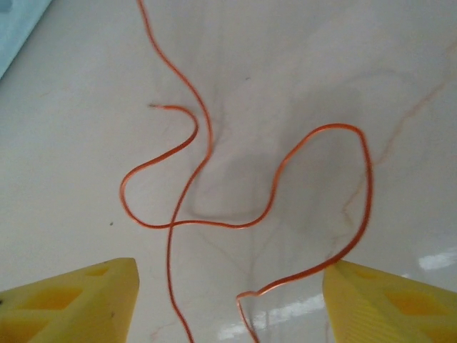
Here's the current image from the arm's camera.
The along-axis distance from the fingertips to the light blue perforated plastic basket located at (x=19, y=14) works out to 9.1 centimeters.
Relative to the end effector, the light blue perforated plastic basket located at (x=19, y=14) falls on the left.
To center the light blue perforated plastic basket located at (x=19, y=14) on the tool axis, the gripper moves 10.6 centimeters to the left and 8.0 centimeters up.
